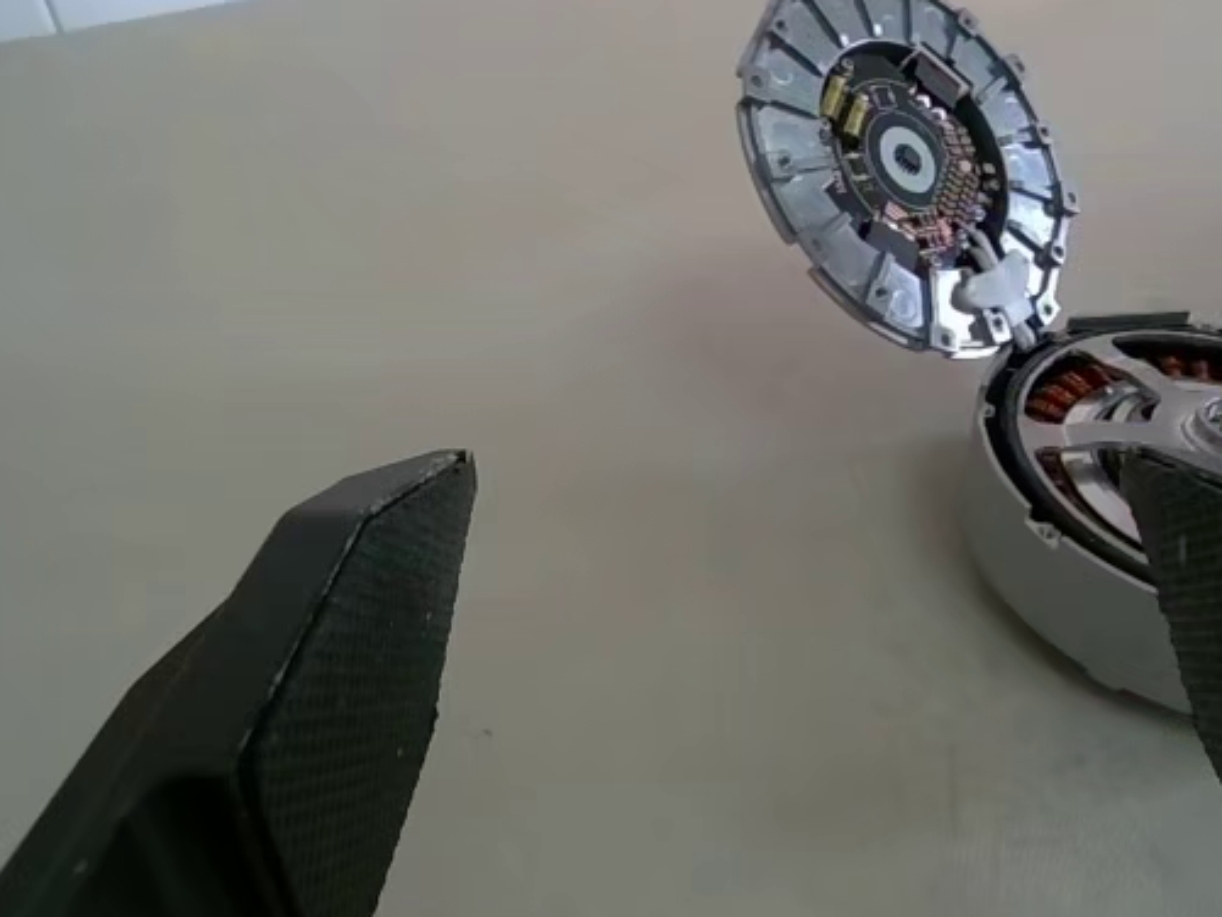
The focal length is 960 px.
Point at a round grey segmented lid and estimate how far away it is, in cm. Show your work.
Position in the image: (896, 142)
Edge pixels: (772, 216), (1030, 106)
Span in the image = sqrt((1030 - 772)^2 + (216 - 106)^2) = 280 px
Actual span: about 5.6 cm
Distance = focal length * actual span / span in the image = 960 * 5.6 / 280 = 19.2 cm
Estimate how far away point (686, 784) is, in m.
0.151
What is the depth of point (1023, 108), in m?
0.191
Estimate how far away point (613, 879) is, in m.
0.138
